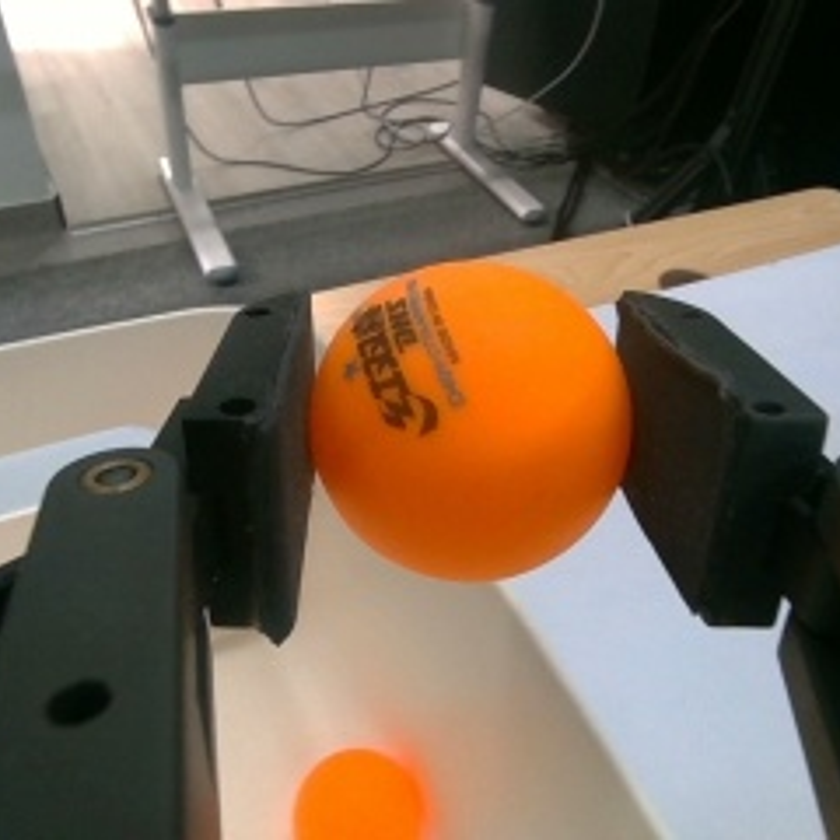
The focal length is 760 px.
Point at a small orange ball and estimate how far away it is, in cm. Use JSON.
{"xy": [362, 803], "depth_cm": 23.8}
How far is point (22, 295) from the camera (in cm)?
152.9
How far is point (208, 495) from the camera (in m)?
0.083
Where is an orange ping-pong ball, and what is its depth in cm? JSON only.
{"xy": [470, 414], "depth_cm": 9.3}
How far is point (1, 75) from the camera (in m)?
1.484
